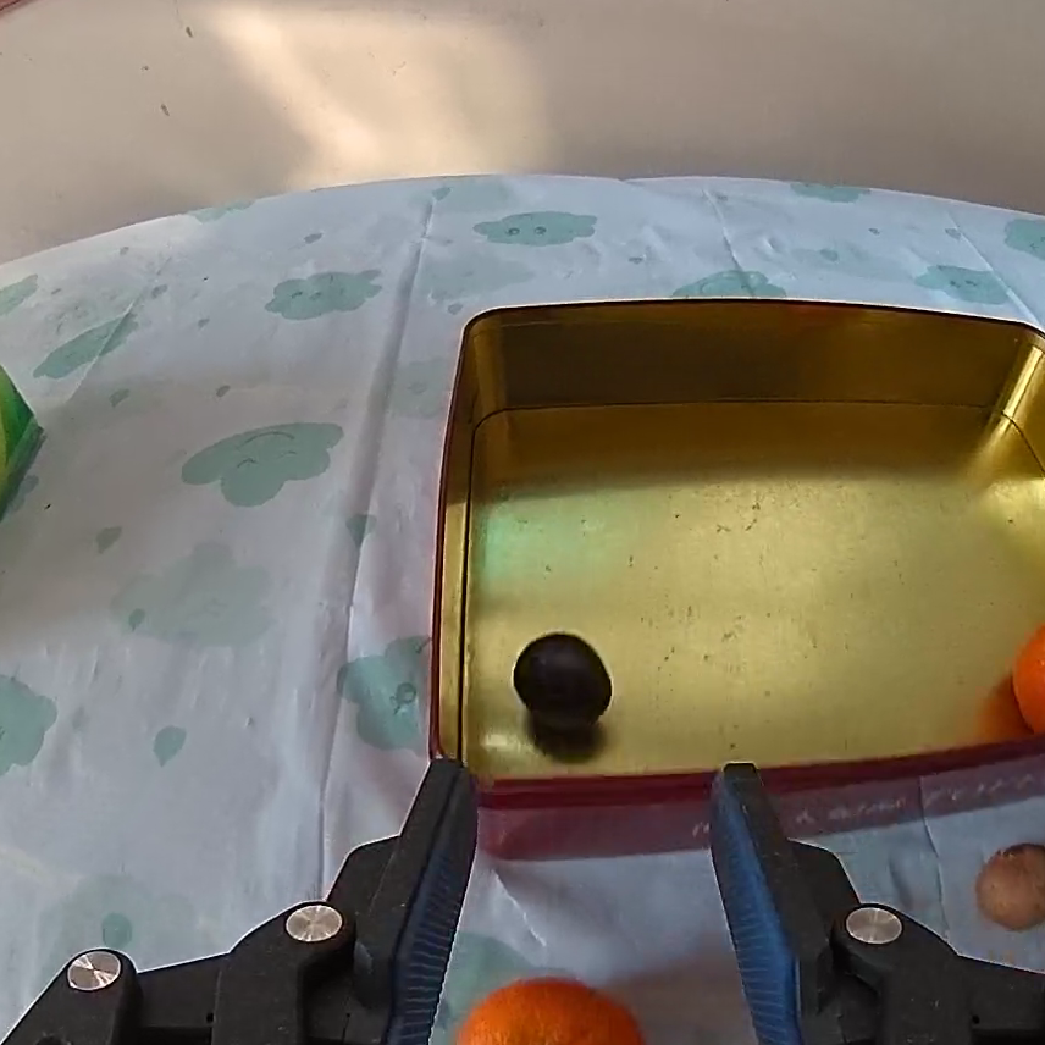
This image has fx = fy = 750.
What is the depth value of the dark wrinkled fruit near (560,681)?
196 mm

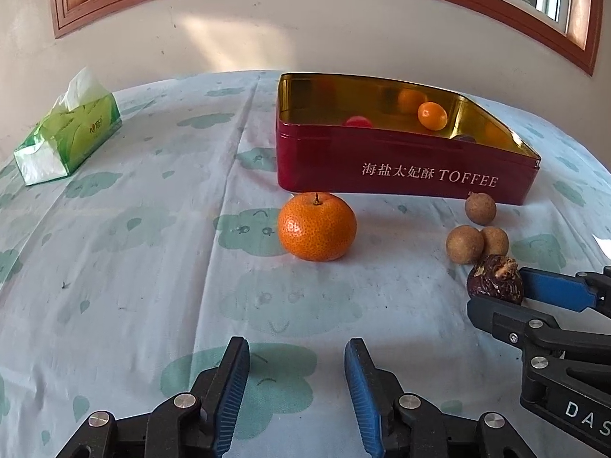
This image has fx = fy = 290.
What is the depth value of the dark wrinkled fruit near (494,278)?
130 mm

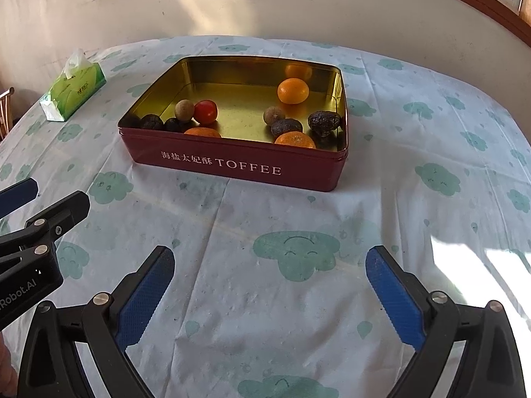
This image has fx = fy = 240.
What is the depth value of the orange near (292,92)?
287 mm

